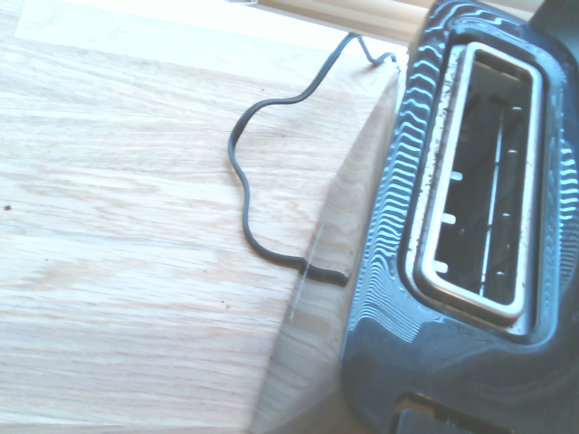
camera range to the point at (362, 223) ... 20.6 cm.
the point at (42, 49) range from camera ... 38.7 cm.
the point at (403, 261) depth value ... 18.7 cm.
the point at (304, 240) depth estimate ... 36.3 cm.
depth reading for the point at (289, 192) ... 38.0 cm.
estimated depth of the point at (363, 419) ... 15.6 cm.
